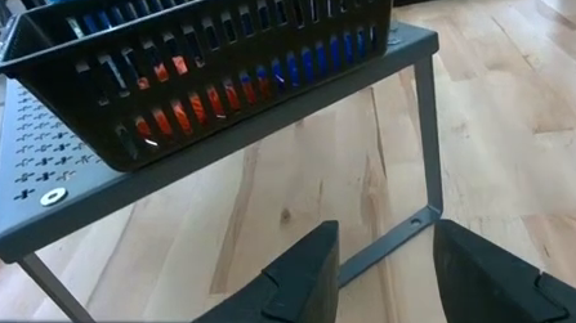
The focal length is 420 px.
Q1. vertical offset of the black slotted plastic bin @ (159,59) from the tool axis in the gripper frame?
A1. up by 39 mm

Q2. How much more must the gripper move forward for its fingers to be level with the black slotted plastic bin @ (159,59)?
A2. 55 mm

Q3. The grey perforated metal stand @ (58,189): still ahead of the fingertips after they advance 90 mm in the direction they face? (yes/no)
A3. no

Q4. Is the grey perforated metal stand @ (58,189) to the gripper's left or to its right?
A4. left

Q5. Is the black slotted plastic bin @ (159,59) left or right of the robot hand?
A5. left

